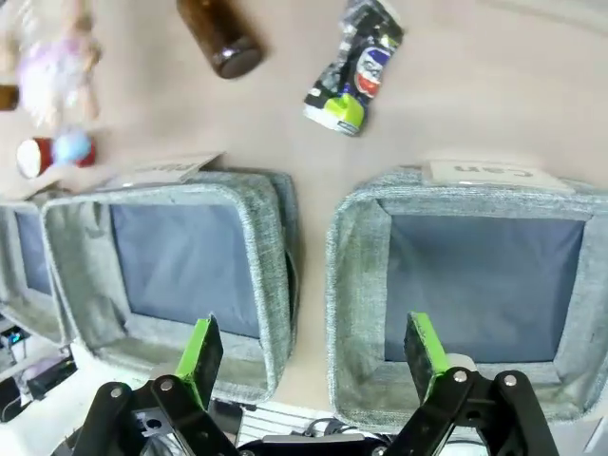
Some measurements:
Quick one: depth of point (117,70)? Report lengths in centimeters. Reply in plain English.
The z-distance from the camera to point (117,70) is 38.3cm.
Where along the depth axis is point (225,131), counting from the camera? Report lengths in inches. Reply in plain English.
The depth of point (225,131) is 14.1in.
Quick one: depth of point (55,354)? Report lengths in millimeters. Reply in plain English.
Seen from the camera, point (55,354) lies at a depth of 1972mm.
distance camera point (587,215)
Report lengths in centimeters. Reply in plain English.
From where the picture was taken, point (587,215) is about 24.9cm away.
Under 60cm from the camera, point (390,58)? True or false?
true
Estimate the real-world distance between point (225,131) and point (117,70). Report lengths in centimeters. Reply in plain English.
The distance of point (225,131) from point (117,70) is about 20.2cm.
